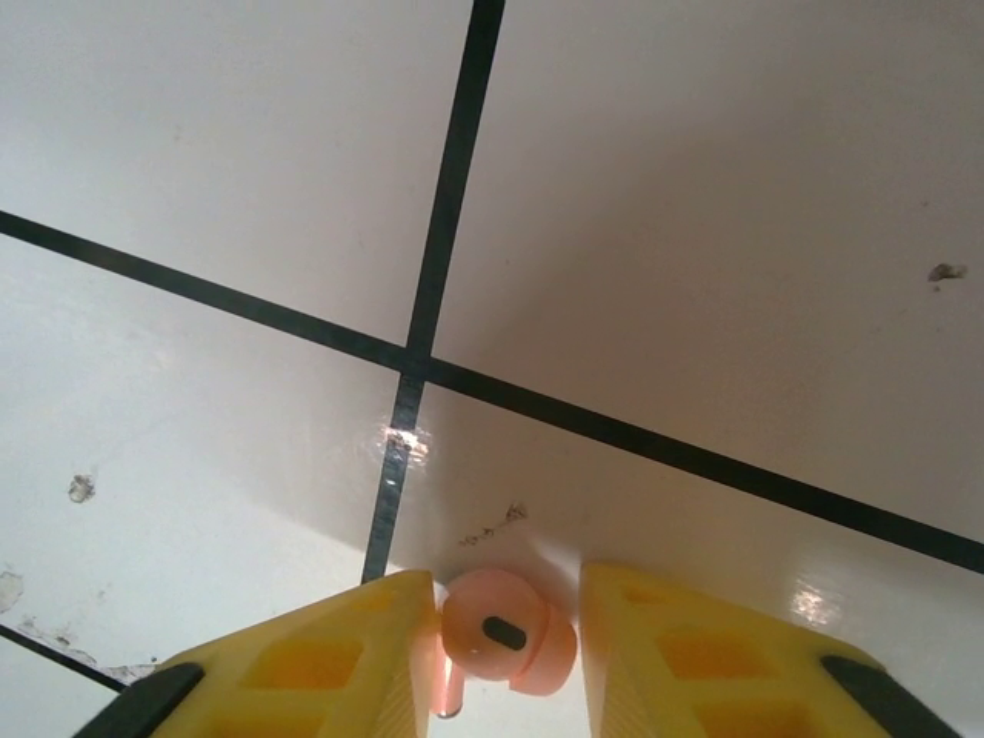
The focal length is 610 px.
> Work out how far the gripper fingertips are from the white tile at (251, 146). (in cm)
7.6
